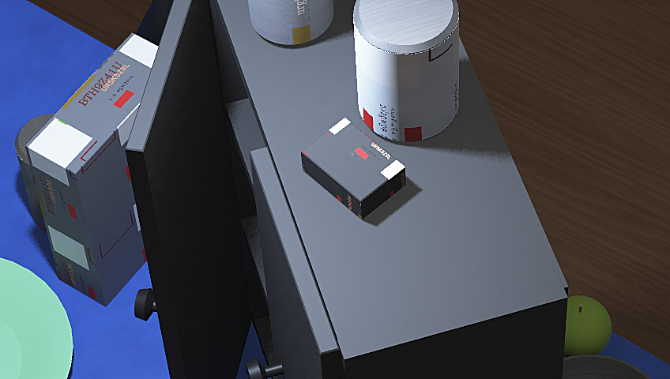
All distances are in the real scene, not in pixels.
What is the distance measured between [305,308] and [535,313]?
160mm

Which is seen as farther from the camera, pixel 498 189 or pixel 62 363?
pixel 62 363

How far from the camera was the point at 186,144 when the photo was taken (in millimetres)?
1801

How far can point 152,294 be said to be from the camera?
6.209ft

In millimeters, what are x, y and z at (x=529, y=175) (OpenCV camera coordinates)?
(277, -20, 3225)

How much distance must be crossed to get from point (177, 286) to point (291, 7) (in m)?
0.286

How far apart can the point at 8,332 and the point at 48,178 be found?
0.647 feet

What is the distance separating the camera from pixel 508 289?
5.177 feet

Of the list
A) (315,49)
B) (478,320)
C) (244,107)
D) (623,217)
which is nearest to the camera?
(478,320)

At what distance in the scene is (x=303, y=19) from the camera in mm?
1688

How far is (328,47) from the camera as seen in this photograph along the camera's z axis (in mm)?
1714

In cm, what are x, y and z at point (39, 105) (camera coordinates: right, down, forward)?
(-30.7, -8.7, 235.6)

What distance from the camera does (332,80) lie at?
66.73 inches

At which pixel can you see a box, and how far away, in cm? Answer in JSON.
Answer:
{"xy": [94, 176], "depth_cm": 206.0}

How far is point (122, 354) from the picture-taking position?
217.1 centimetres

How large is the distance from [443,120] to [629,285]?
4.947 ft

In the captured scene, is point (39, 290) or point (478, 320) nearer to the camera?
point (478, 320)

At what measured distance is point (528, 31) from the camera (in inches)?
133.18
